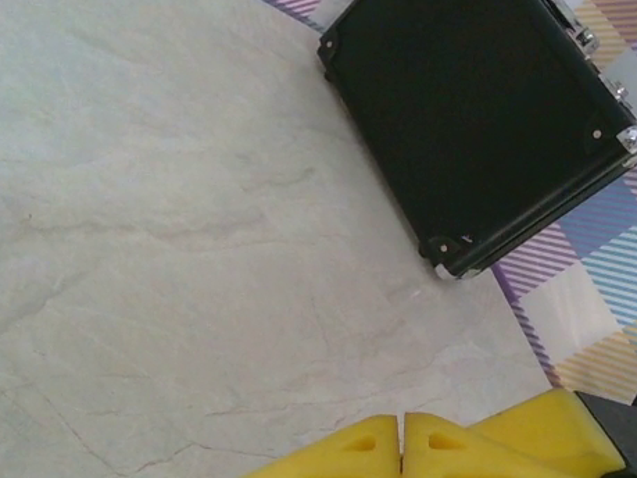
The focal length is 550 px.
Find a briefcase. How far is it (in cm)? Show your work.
Location: (475, 86)
Edge pixels: (369, 151), (571, 12)
Apparent span = √((571 - 369)² + (151 - 12)²) = 245 px
Real span ≈ 21.8 cm
Distance from the camera = focal length × real span / apparent span = 550 × 21.8 / 245 = 48.9 cm
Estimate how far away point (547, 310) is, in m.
0.637
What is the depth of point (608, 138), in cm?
40.5
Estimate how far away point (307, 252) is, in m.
0.393
